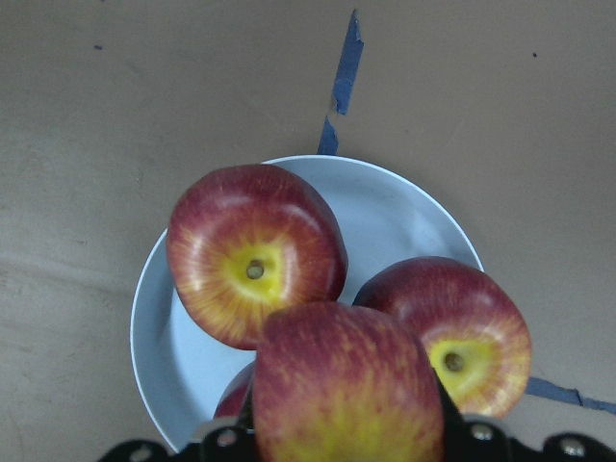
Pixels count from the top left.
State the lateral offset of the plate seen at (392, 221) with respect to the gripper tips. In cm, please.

right by 3

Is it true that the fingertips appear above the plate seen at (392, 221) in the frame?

no

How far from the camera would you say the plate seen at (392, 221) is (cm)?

23

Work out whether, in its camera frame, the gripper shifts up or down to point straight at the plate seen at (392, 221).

up

